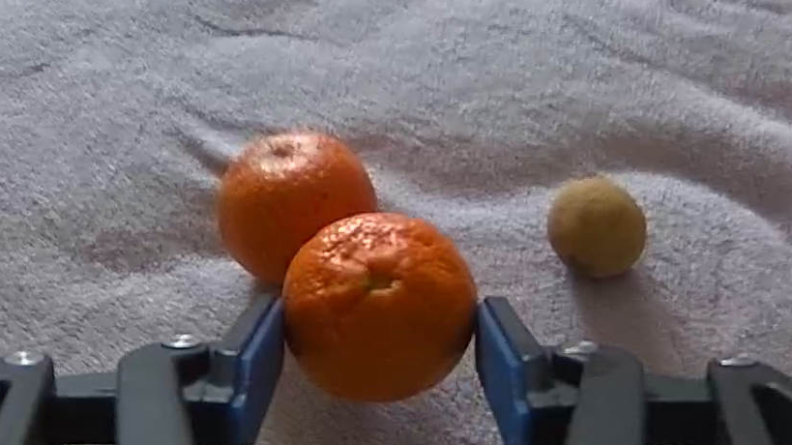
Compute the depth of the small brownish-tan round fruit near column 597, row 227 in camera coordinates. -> Depth: 18.7 centimetres.
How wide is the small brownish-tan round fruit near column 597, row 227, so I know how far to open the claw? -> 2.9 centimetres
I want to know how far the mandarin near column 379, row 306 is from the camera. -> The camera is 12.3 centimetres from the mandarin near column 379, row 306.
